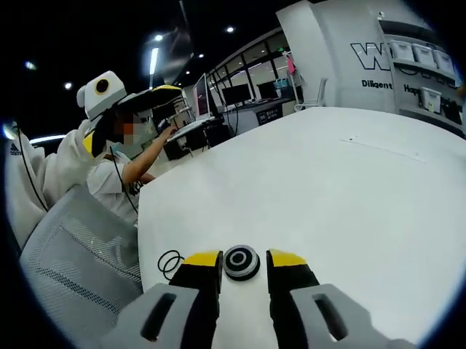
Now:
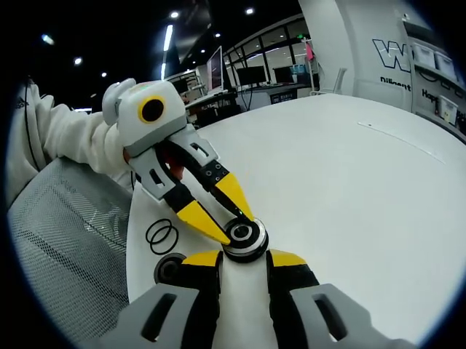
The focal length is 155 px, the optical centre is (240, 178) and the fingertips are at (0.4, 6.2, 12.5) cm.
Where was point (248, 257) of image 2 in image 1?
[245, 276]
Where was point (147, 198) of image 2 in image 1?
[153, 231]
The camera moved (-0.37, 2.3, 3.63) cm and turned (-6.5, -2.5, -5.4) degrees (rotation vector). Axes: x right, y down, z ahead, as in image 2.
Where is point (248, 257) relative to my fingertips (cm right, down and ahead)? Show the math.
Match in image 1: (245, 276)
Lens distortion: too large to triangulate
Depth: about 11.5 cm
Right of the camera: about 0.7 cm
Down from the camera: about 6.4 cm
Offset = (right, down, depth) - fingertips = (0.7, 6.4, 11.5) - (0.4, 6.2, 12.5) = (0.3, 0.2, -1.0) cm
Between the fingers? yes
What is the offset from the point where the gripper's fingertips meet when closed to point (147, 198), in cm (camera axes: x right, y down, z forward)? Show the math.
Match in image 1: (153, 231)
Lens distortion: too large to triangulate
Depth: about 24.5 cm
Right of the camera: about -17.0 cm
Down from the camera: about 3.7 cm
Offset = (right, down, depth) - fingertips = (-17.0, 3.7, 24.5) - (0.4, 6.2, 12.5) = (-17.4, -2.5, 12.0) cm
Between the fingers? no
